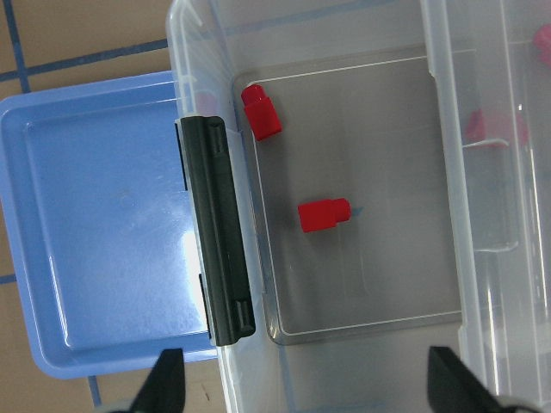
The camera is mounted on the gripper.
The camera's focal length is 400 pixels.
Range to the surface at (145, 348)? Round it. Close to 48 centimeters.
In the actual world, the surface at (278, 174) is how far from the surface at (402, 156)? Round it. About 15 centimeters, straight-line.
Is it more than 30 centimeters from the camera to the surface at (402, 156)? Yes
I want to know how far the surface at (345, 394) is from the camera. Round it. It's about 49 centimeters away.
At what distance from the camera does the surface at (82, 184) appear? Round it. That's 47 centimeters.
